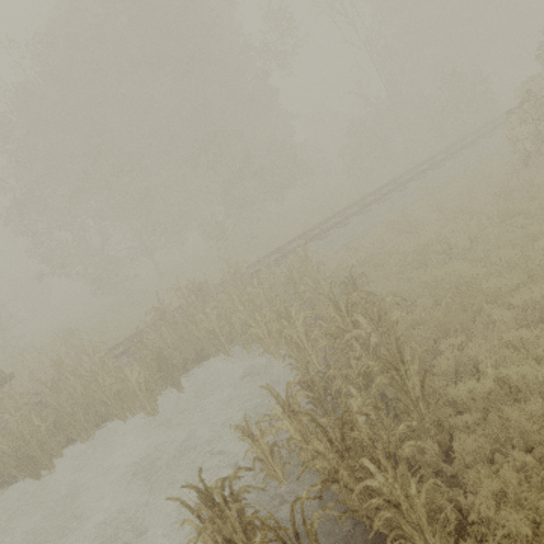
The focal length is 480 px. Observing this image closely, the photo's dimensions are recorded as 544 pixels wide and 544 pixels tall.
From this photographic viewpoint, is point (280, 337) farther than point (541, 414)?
Yes

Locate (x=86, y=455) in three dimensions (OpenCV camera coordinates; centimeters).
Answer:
(-492, 494, 1258)

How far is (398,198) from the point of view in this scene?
1948cm

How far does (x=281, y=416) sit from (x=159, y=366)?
700cm

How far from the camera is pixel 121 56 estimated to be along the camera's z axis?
2412 centimetres

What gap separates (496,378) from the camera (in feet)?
23.0

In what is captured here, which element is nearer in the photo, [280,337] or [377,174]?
[280,337]

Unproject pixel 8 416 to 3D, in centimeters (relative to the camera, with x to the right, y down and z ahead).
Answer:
(-723, 404, 1326)

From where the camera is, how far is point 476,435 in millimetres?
5754

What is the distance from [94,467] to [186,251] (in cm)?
2703

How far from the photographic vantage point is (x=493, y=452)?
584cm

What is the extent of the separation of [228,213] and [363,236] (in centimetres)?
1023

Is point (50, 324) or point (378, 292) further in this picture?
point (50, 324)

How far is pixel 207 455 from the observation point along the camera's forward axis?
956 cm

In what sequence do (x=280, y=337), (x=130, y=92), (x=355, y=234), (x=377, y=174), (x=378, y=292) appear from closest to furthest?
(x=280, y=337) → (x=378, y=292) → (x=355, y=234) → (x=130, y=92) → (x=377, y=174)

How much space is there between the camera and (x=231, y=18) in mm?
33556

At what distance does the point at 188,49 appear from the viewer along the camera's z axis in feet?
84.6

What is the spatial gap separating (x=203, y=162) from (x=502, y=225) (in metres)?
16.4

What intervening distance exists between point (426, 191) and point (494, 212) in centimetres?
537

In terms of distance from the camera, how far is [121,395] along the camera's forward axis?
1312cm

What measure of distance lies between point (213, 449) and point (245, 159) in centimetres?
1974

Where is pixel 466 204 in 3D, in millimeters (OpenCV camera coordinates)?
(5970, -1962, 14958)

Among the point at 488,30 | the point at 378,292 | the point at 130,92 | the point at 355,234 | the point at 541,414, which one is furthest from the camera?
the point at 488,30
